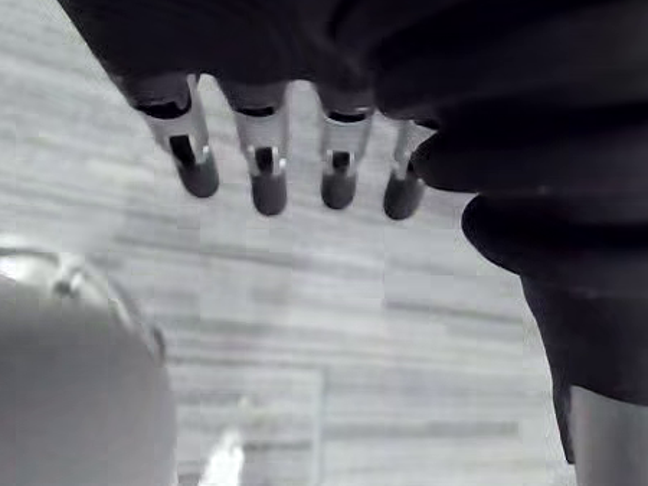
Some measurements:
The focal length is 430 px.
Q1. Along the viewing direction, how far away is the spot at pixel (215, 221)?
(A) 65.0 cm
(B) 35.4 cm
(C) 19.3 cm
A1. A

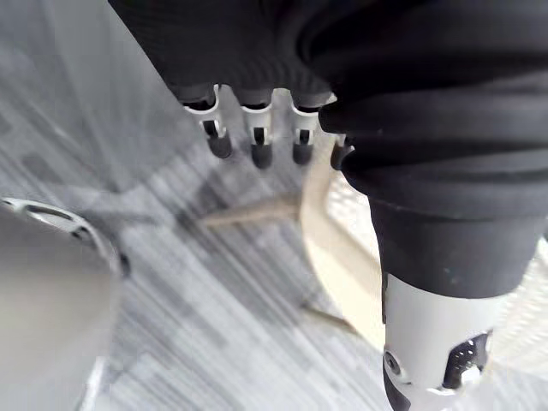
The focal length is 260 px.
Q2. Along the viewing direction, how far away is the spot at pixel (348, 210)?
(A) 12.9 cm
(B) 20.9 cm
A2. B

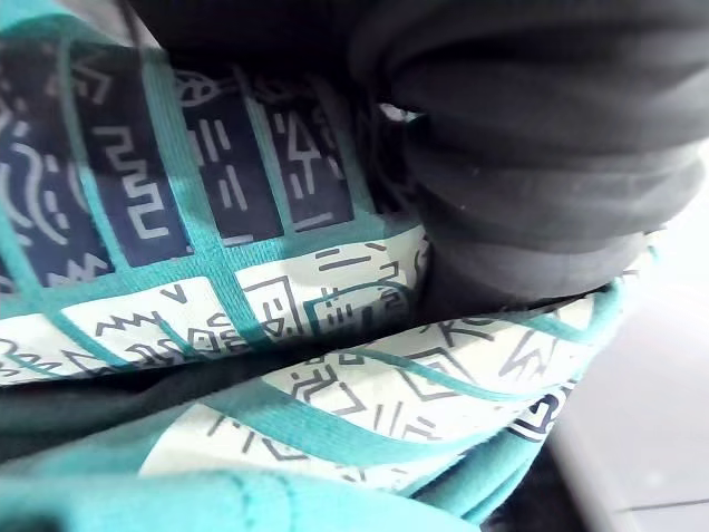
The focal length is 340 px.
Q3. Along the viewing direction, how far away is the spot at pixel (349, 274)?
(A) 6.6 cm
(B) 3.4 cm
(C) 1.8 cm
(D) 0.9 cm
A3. A

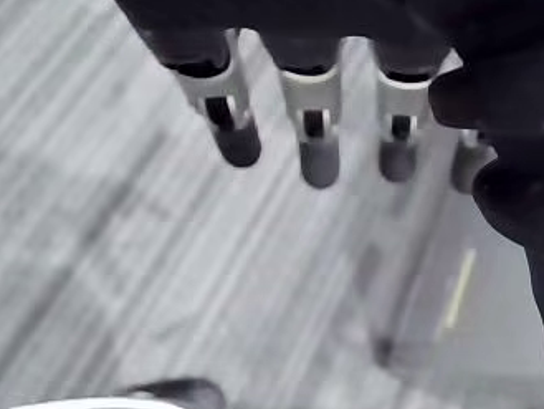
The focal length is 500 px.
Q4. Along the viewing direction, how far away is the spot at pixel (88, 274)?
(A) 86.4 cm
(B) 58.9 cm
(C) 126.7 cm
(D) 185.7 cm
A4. B

